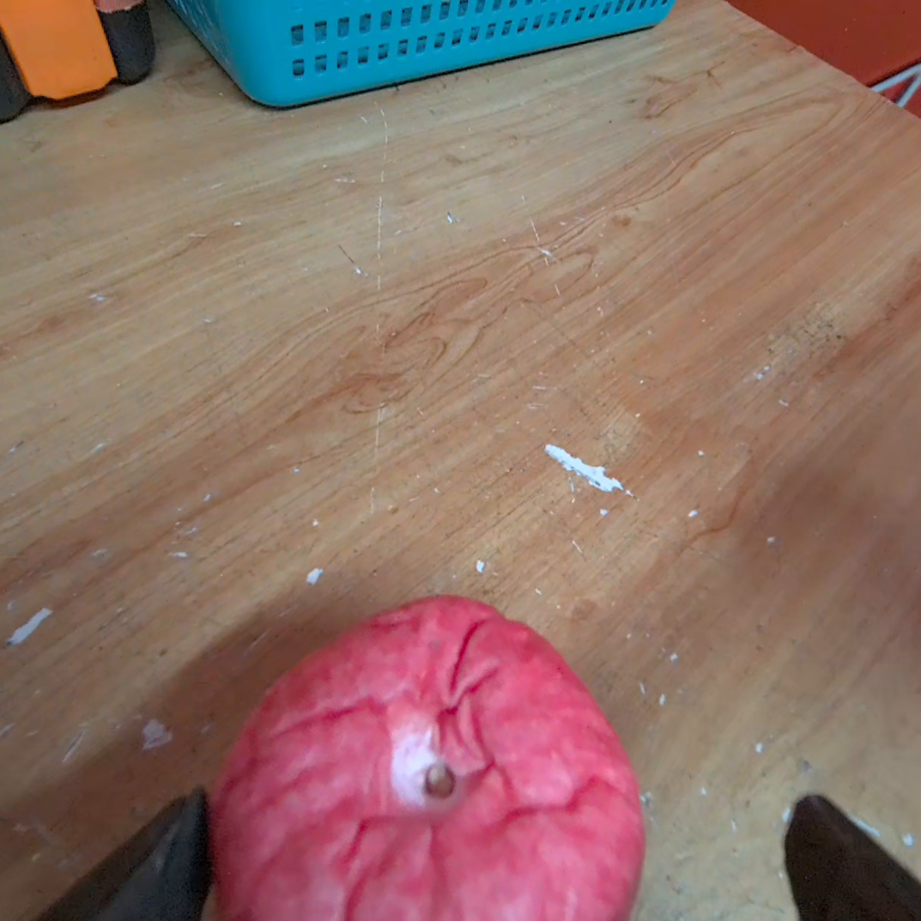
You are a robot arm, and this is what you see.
Question: How should I move, left or right, to get my gripper in line with the deep red bare apple?
Answer: left

Question: In the wrist camera, up or down from the end effector centerline, how far is the deep red bare apple?
Answer: up: 10 mm

Question: From where this photo was taken, how far away is the deep red bare apple?
Answer: 86 mm

